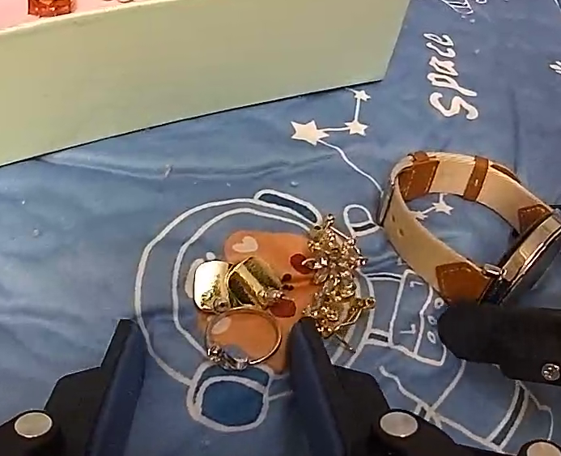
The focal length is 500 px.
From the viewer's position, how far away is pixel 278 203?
6.11 inches

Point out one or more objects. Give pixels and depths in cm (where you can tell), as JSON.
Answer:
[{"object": "blue space-print quilt", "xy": [27, 242], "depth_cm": 12.8}, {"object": "small stone", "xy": [243, 339], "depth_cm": 12.4}, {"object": "chunky gold ring", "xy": [231, 284]}, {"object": "small amber ring", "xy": [51, 5]}]

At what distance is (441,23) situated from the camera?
0.260m

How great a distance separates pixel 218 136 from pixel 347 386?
104mm

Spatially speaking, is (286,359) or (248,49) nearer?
(286,359)

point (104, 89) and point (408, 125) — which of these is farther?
point (408, 125)

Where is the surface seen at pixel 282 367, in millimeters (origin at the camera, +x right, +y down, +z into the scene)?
(1, 34, 120)

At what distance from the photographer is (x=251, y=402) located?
0.112 meters

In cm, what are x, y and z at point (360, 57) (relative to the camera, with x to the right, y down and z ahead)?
(3.4, -6.9, 19.3)

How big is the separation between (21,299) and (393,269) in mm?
107

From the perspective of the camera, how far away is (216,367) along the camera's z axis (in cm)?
11.7

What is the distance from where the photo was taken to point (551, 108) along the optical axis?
230 millimetres

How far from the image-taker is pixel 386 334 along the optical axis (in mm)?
132

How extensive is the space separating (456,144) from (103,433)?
0.170 meters

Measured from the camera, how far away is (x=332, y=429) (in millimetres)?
82

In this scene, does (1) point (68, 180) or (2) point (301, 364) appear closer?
(2) point (301, 364)

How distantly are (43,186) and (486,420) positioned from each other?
0.145 metres

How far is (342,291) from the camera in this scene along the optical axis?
0.138m
